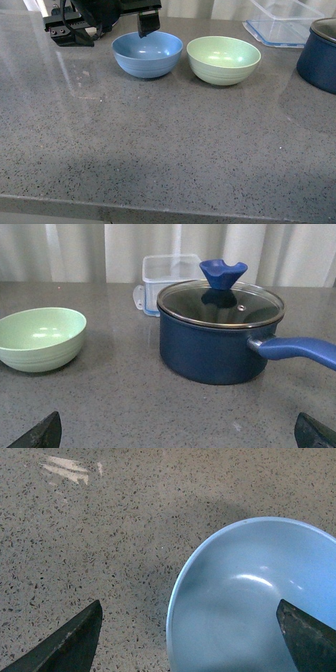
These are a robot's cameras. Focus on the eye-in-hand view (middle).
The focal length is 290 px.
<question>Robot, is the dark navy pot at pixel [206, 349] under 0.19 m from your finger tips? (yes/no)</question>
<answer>No</answer>
